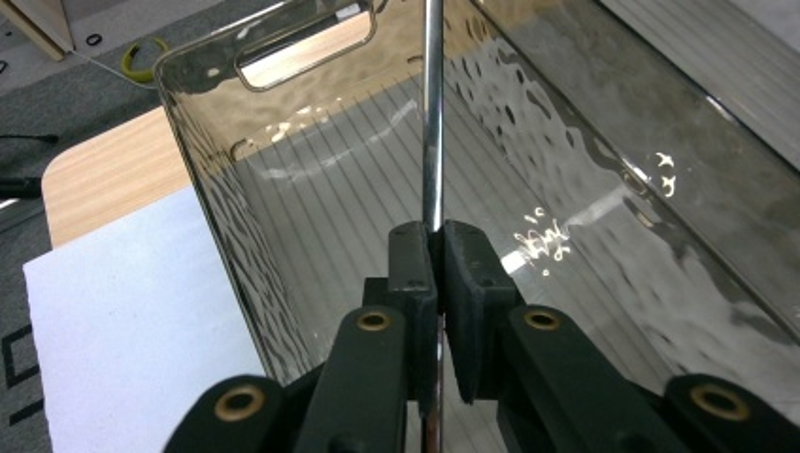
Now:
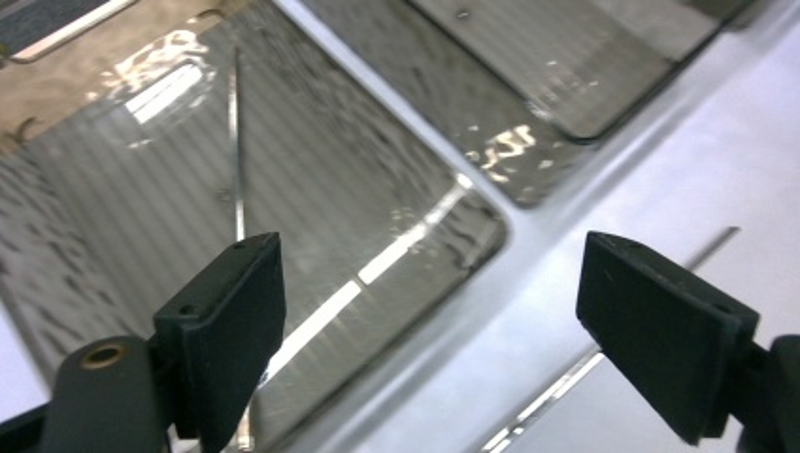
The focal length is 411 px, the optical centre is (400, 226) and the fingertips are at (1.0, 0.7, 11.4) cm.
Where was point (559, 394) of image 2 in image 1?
out of view
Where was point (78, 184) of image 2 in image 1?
[276, 209]
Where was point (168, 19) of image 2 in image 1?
[383, 62]
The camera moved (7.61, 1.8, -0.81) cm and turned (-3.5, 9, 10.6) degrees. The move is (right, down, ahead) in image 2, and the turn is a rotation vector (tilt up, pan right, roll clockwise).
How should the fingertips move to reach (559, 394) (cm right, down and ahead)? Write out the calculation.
Match in image 1: out of view, so can't triangulate
Depth by eye ≈ 20.1 cm
Right of the camera = (x - centre x) · depth / focal length = (559 - 400) · 20.1 / 411 = 7.8 cm
Down from the camera = (y - centre y) · depth / focal length = (394 - 226) · 20.1 / 411 = 8.2 cm
From the fingertips = (right, down, depth) - fingertips = (7.8, 8.2, 20.1) - (1.0, 0.7, 11.4) = (6.8, 7.5, 8.7) cm
Between the fingers? no
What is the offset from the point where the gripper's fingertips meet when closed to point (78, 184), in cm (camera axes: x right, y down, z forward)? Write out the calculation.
Match in image 1: (276, 209)
Lens distortion: small
Corrected for the turn = (276, 209) rotated by (3.5, -9, -10.6) degrees = (198, 213)
Parallax in x = 198 - 78 = 120 px
Pixels from centre = 198 - 400 = -202 px
Depth = (focal length · move right - pixels from centre · move ahead) / parallax = (411 · 7.61 - (-202) · (-0.81)) / 120 = (3127.71 - 163.62) / 120 = 2964.09 / 120 = 24.7 cm
Right of the camera ≈ -19.6 cm
Down from the camera ≈ -2.6 cm
From the fingertips = (right, down, depth) - fingertips = (-19.6, -2.6, 24.7) - (1.0, 0.7, 11.4) = (-20.6, -3.3, 13.3) cm
Between the fingers? no
